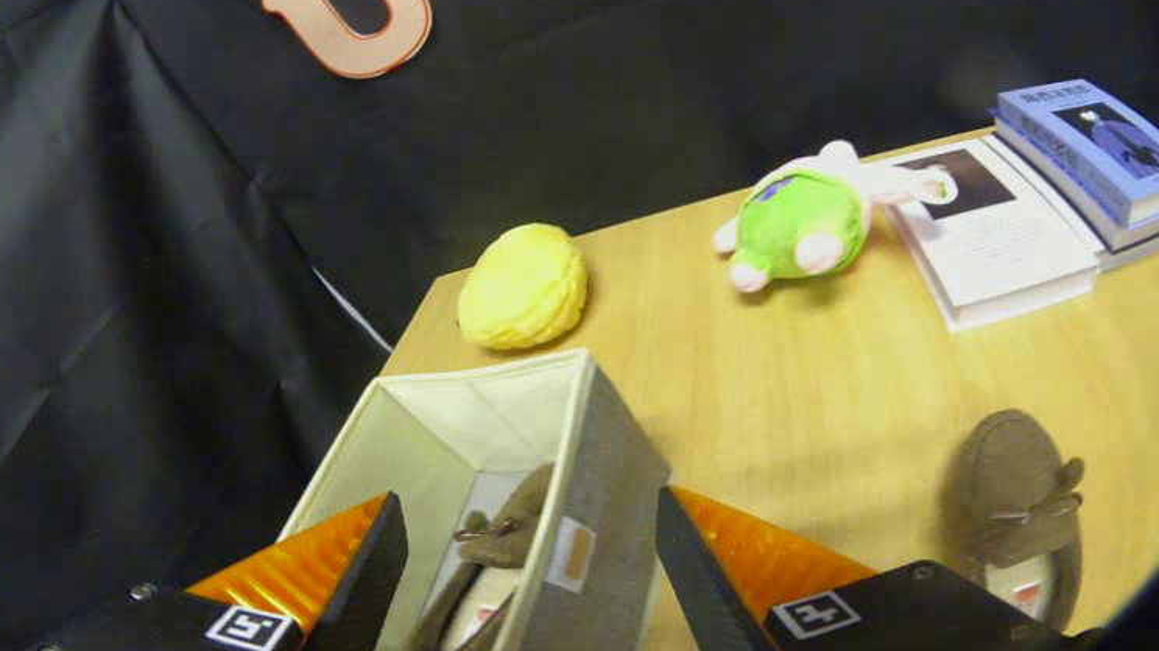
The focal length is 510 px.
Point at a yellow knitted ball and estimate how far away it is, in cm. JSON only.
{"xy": [521, 301], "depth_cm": 53.8}
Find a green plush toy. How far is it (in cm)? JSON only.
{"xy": [798, 231], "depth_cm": 37.7}
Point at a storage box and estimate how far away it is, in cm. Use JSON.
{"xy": [444, 433], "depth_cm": 39.4}
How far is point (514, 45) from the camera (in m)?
0.634
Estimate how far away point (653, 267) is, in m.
0.586
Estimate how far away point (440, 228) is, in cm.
90.2
